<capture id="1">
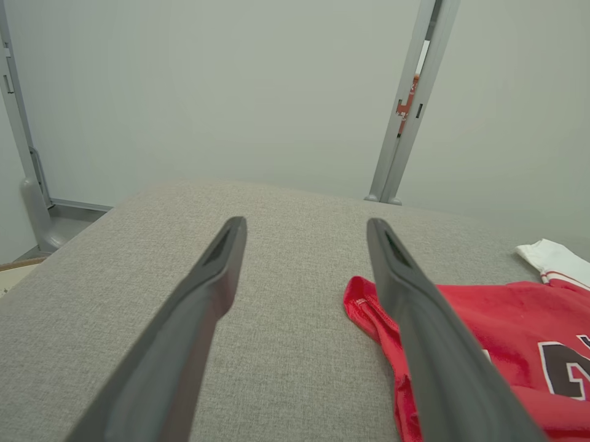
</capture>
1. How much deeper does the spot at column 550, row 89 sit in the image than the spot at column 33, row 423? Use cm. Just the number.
51.3
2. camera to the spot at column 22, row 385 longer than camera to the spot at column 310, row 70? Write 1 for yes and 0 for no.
0
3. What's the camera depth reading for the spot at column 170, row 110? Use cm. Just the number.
76.1
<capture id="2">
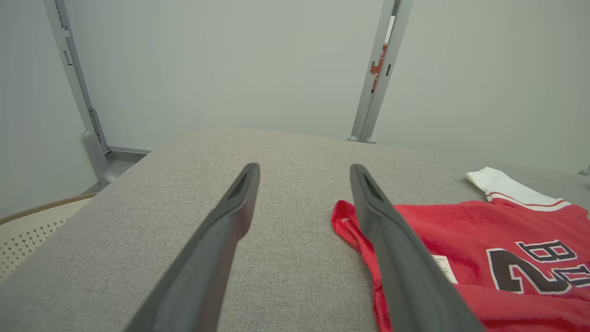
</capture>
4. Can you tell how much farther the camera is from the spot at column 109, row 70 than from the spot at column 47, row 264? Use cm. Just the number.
54.9
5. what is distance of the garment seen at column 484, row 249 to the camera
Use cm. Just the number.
22.0
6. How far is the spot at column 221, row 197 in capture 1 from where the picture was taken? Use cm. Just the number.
44.1
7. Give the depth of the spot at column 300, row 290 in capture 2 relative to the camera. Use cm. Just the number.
19.6
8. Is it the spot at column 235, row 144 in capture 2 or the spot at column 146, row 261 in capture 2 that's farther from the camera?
spot at column 235, row 144 in capture 2
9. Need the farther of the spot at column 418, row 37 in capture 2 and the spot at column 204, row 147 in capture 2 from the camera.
spot at column 418, row 37 in capture 2
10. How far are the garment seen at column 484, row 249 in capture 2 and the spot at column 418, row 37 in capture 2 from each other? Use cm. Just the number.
66.1
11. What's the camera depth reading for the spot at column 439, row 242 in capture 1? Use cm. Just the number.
39.8
